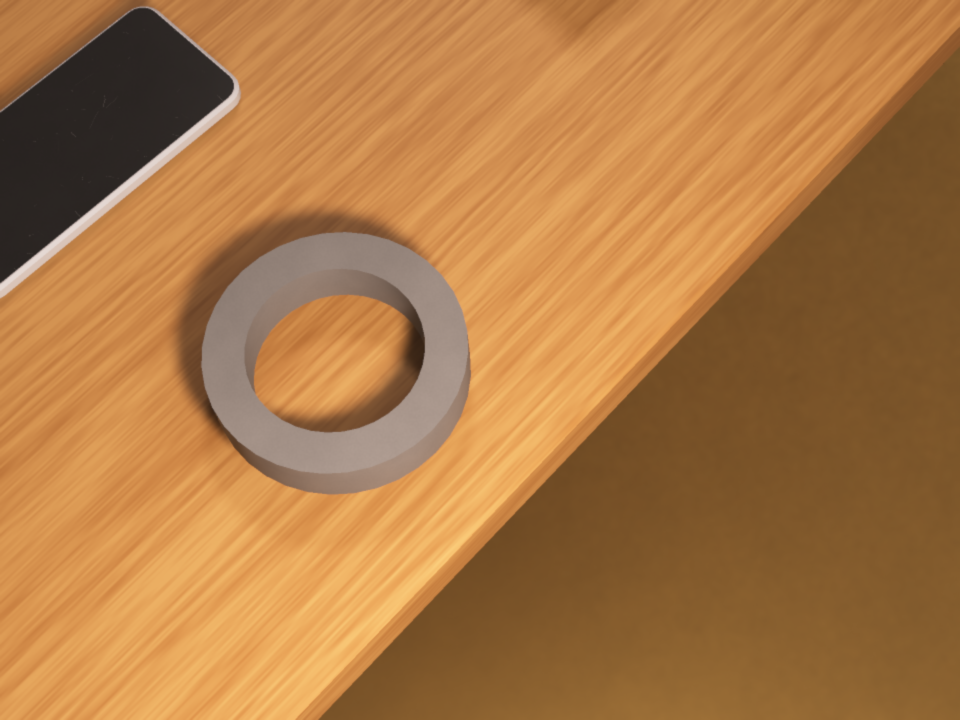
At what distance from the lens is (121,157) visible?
0.739 metres

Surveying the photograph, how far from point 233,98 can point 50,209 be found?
0.098 m

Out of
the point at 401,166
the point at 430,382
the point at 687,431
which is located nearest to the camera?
the point at 430,382

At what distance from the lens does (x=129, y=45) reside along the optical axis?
2.512 ft

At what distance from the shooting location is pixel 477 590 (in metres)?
1.573

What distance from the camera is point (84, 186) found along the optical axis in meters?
0.733

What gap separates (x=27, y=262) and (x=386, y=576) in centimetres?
21.8

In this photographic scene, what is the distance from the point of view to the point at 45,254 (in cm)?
72.1

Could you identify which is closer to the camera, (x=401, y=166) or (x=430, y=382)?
(x=430, y=382)

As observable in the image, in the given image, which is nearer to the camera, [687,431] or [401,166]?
[401,166]

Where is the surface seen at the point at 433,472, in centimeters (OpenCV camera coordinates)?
(-1.9, 4.7, 67.5)

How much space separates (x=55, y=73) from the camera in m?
0.761

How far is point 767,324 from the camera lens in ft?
5.520

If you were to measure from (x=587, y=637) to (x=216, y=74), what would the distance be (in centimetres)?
91.6

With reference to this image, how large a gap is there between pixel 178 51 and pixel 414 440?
9.39 inches

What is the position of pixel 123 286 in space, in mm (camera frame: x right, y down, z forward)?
(-159, -33, 719)

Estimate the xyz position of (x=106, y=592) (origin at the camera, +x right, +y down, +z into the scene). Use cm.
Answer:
(-15.2, 9.5, 65.9)

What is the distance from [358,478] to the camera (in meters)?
0.659

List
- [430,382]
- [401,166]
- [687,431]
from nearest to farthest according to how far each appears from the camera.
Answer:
[430,382] → [401,166] → [687,431]

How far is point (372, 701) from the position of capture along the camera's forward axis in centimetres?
153.1

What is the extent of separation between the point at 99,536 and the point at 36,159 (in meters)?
0.186

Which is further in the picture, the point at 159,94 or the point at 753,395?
the point at 753,395
